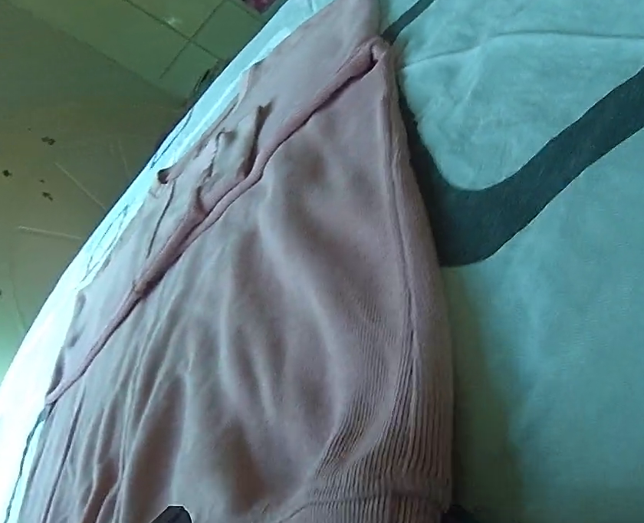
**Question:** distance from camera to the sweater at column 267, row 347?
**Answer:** About 10.1 inches

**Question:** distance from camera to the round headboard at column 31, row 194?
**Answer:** About 65.8 inches

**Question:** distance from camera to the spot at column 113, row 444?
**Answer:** About 14.3 inches

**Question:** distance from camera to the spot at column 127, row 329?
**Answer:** About 18.8 inches

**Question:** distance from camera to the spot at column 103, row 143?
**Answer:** About 82.9 inches

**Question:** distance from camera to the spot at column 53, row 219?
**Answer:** About 66.0 inches

